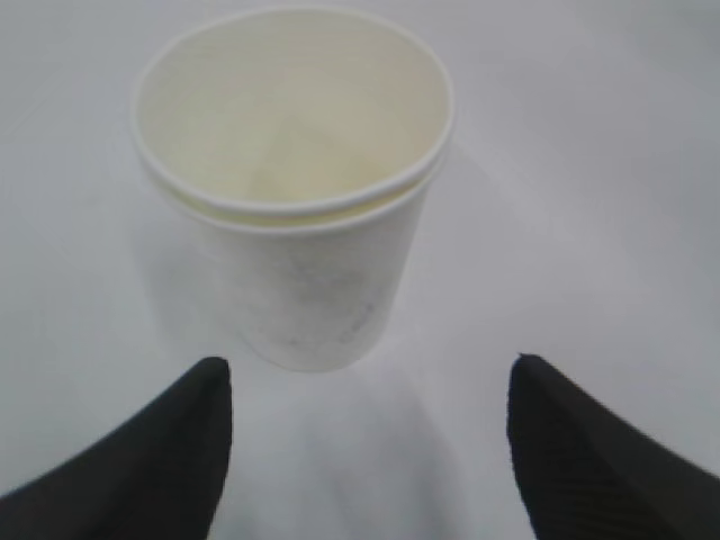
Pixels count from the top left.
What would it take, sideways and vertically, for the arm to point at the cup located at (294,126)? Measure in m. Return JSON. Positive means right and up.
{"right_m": -0.023, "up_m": 0.048}

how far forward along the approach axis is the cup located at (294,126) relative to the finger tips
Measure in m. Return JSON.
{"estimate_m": 0.072}

